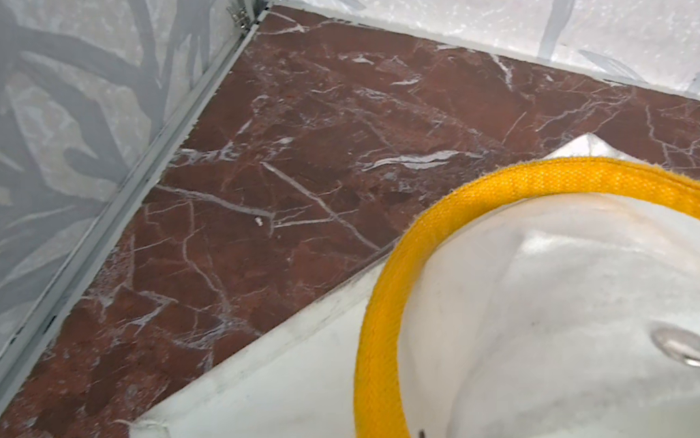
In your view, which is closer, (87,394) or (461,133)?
(87,394)

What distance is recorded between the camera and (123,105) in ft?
1.608

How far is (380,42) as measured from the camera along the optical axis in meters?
0.549

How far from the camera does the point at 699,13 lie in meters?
0.455

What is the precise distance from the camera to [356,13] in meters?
0.605

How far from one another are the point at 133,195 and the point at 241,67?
0.562ft

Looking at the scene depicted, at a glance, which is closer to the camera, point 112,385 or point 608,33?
point 112,385

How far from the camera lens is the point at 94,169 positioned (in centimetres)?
47.1

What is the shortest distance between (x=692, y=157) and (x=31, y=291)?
638 mm

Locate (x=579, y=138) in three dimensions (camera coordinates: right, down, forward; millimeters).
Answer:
(252, -83, 460)

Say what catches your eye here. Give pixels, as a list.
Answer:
- yellow handle (579, 176)

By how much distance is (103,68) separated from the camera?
457 millimetres

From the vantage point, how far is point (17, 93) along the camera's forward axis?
1.276ft

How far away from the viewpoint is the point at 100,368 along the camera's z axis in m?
0.358

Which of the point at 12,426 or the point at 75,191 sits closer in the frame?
the point at 12,426

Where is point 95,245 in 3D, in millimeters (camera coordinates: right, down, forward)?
(-216, 21, 468)

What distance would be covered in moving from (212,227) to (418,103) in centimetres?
23.5

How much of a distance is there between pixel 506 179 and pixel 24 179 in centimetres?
39.5
